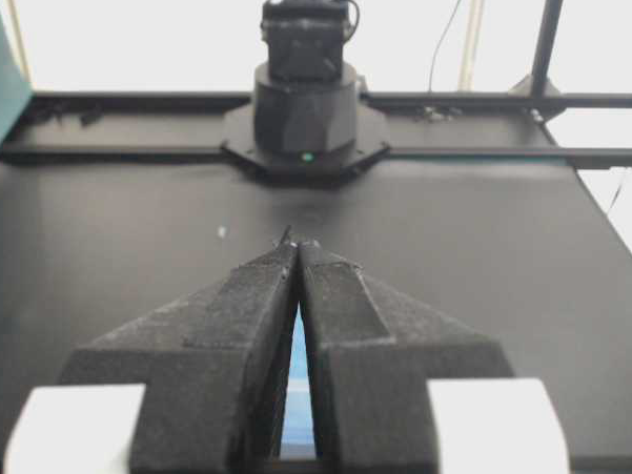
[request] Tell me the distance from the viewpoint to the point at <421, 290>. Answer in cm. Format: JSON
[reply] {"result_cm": 61.6}
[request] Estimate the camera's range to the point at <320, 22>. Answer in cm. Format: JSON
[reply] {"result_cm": 71.7}
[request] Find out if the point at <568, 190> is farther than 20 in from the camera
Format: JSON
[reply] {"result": true}
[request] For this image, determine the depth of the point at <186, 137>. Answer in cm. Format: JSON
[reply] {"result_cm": 89.1}
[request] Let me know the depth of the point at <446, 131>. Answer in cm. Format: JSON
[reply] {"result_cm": 92.2}
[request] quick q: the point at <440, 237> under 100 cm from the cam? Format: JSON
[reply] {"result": true}
